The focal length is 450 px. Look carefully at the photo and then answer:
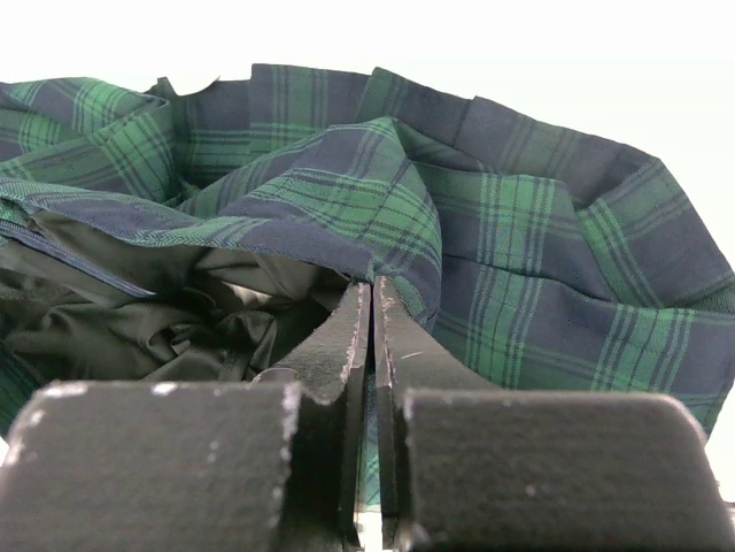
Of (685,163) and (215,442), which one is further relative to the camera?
(685,163)

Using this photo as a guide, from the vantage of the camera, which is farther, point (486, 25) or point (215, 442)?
point (486, 25)

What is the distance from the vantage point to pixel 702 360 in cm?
26.3

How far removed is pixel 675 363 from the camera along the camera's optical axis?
262 millimetres

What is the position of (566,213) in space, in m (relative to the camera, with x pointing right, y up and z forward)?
(0.117, 0.031, 0.286)

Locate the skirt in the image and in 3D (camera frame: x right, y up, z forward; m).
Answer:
(517,230), at (0.089, 0.021, 0.292)

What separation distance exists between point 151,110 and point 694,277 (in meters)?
0.383

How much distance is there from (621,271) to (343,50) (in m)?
0.245

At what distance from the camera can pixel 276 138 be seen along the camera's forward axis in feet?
1.122

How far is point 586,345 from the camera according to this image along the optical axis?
285mm

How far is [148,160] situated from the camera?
0.330 meters

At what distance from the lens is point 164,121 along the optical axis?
33.9 cm

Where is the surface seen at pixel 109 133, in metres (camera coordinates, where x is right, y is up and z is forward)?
(-0.193, 0.092, 0.326)

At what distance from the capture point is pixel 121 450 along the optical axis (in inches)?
1.45

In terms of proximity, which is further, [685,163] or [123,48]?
[123,48]

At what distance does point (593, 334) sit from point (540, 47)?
0.604 ft

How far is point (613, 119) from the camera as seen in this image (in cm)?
28.3

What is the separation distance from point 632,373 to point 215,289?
27.6 centimetres
